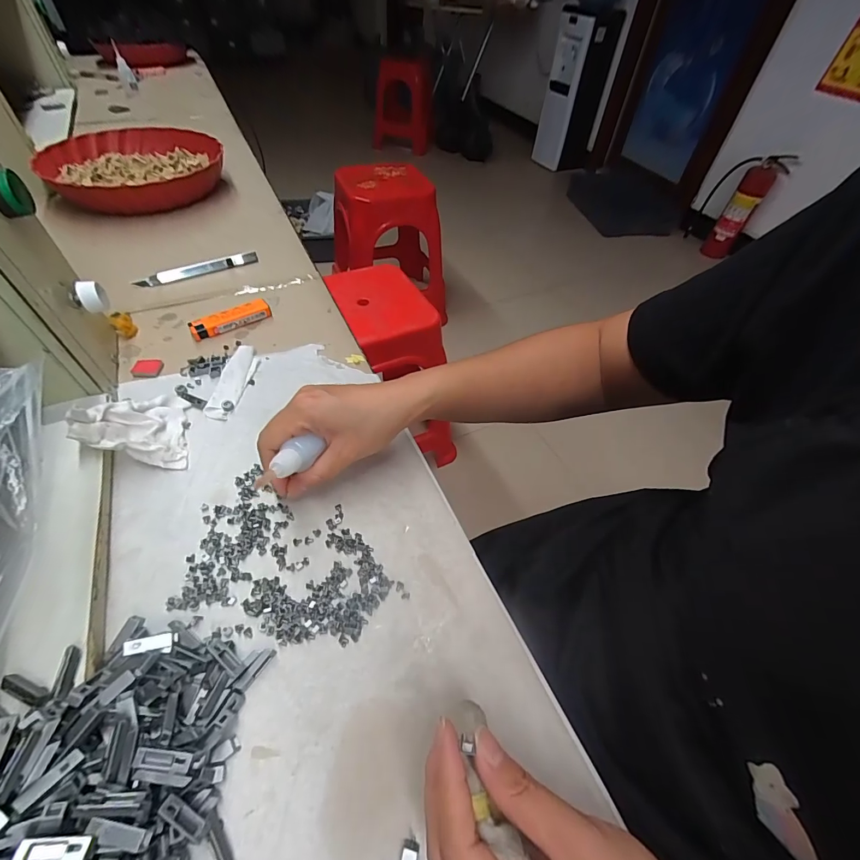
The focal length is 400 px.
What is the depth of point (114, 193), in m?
0.580
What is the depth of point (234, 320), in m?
0.412
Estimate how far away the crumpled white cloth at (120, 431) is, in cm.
30.8
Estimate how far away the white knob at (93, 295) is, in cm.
33.6
